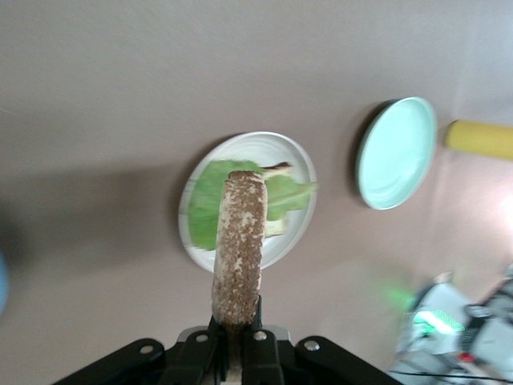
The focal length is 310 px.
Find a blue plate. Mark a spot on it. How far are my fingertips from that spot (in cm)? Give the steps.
Where the fingertips would meet: pixel (239, 313), depth ≈ 16.4 cm
Blue plate: pixel (396, 151), depth ≈ 56.2 cm
Forward = object depth - fingertip depth = 56.2 - 16.4 = 39.8 cm
Right of the fingertips ≈ 26.0 cm
Down from the fingertips ≈ -14.2 cm
Total distance = sqrt(forward^2 + right^2 + down^2) = sqrt(39.8^2 + 26.0^2 + (-14.2)^2) = 49.6 cm
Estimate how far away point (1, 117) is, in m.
0.259
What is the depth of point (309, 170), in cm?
44.7
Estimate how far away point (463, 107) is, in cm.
64.4
